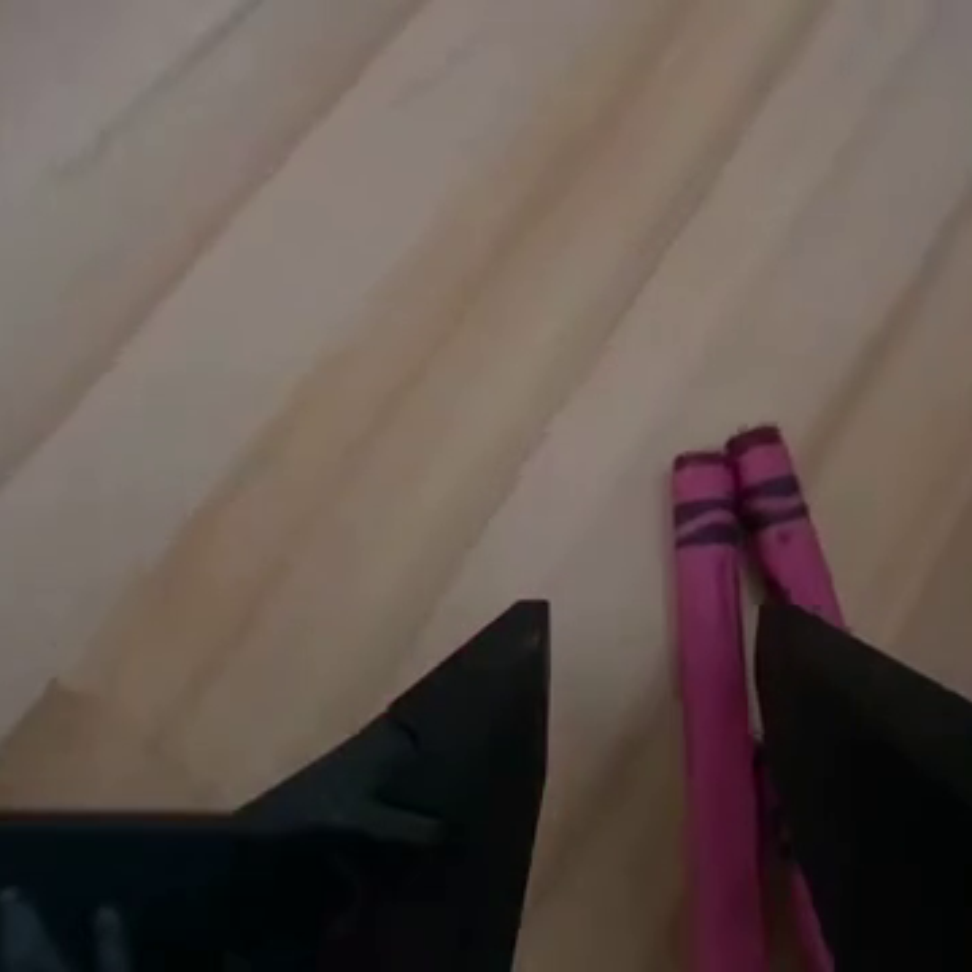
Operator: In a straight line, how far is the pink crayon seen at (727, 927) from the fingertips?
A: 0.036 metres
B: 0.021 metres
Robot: A
